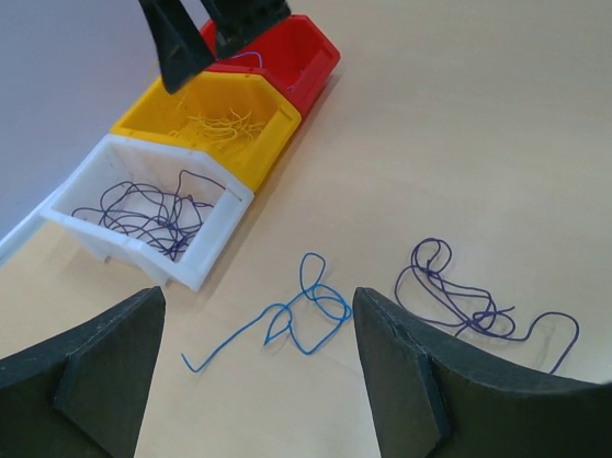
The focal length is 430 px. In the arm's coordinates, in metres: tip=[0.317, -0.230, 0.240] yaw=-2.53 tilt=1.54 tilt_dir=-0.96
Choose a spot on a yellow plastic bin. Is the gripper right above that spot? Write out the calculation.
Yellow plastic bin: pixel (233, 116)
Spot straight below the gripper: (341, 443)
Error right in the picture ~ -0.091 m
Error up in the picture ~ 0.379 m
Picture right, in the arm's axes = (cos(yaw), sin(yaw)) = (cos(-2.53), sin(-2.53)) = (-0.819, -0.574)
Picture up, in the arm's axes = (-sin(yaw), cos(yaw)) = (0.574, -0.819)
Move = error right * picture right + error up * picture up = -0.091 * (-0.819, -0.574) + 0.379 * (0.574, -0.819) = (0.292, -0.258) m
Goal = tip + move = (0.317, -0.230) + (0.292, -0.258) = (0.609, -0.488) m
Distance to move = sqrt(0.292**2 + (-0.258)**2) = 0.390 m
Lined up (within 0.02 m)? 0.390 >= 0.02, so no
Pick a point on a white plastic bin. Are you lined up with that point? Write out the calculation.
White plastic bin: pixel (121, 159)
Spot straight below the gripper: (341, 443)
Error right in the picture ~ -0.211 m
Error up in the picture ~ 0.300 m
Picture right, in the arm's axes = (cos(yaw), sin(yaw)) = (cos(-2.53), sin(-2.53)) = (-0.819, -0.574)
Picture up, in the arm's axes = (-sin(yaw), cos(yaw)) = (0.574, -0.819)
Move = error right * picture right + error up * picture up = -0.211 * (-0.819, -0.574) + 0.300 * (0.574, -0.819) = (0.345, -0.125) m
Goal = tip + move = (0.317, -0.230) + (0.345, -0.125) = (0.662, -0.355) m
Distance to move = sqrt(0.345**2 + (-0.125)**2) = 0.367 m
Lined up (within 0.02 m)? 0.367 >= 0.02, so no
